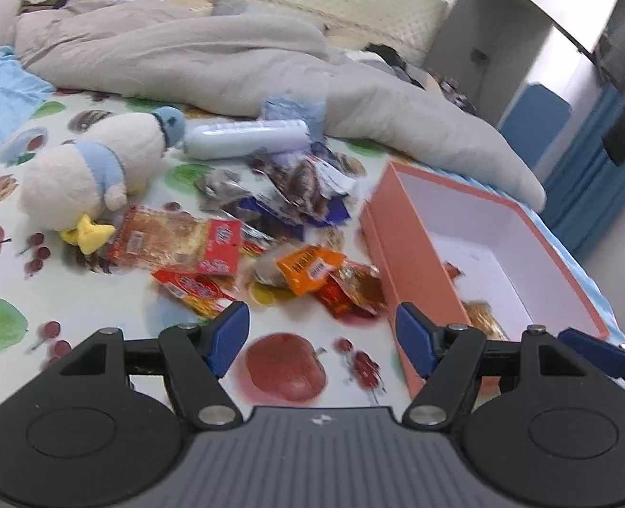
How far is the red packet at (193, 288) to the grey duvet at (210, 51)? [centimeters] approx 55.6cm
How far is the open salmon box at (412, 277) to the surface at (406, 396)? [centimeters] approx 14.2cm
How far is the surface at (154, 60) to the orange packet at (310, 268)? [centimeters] approx 53.6cm
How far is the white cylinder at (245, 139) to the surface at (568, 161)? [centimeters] approx 240.2cm
